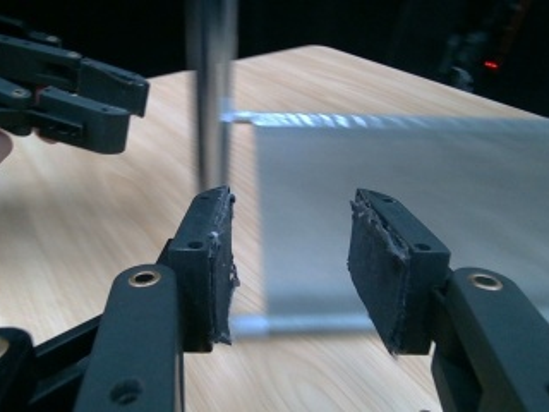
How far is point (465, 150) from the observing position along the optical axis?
0.374m

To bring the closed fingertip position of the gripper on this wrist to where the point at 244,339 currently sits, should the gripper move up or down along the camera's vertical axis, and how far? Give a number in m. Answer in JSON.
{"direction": "down", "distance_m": 0.061}

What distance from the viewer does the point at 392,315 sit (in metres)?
0.083

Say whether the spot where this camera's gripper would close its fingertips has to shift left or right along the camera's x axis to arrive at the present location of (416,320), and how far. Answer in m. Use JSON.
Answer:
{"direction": "right", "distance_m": 0.025}

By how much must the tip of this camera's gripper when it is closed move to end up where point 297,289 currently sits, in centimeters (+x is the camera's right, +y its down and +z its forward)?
(0.9, 4.1, 11.1)

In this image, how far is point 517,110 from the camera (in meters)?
0.470

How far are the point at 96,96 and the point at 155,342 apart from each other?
0.206m

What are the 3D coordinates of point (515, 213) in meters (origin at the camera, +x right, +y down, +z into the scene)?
(0.188, 0.006, 0.296)

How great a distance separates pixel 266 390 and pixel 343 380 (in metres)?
0.038

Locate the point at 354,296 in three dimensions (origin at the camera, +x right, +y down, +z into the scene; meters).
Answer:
(0.047, 0.053, 0.222)

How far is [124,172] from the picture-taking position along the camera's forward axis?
31.1 cm

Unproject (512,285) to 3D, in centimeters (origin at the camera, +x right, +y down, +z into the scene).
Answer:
(4.5, 1.5, 7.1)

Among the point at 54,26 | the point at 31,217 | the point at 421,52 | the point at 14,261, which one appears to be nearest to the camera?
the point at 14,261

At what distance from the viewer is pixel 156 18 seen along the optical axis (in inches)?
44.95

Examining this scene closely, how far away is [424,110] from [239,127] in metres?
0.228

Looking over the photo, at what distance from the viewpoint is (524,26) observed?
1561mm

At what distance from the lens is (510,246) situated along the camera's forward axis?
0.264 metres

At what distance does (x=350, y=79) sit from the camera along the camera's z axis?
523 millimetres

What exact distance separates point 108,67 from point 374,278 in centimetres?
20.3

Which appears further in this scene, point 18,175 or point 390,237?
point 18,175

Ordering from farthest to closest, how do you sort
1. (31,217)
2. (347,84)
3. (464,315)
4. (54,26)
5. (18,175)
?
(54,26), (347,84), (18,175), (31,217), (464,315)

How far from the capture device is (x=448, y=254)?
7.6cm

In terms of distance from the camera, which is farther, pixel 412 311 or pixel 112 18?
pixel 112 18

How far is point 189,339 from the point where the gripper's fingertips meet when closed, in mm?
45

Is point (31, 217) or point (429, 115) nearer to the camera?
point (31, 217)

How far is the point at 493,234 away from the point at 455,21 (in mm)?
1345

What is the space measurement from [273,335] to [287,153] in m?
0.193
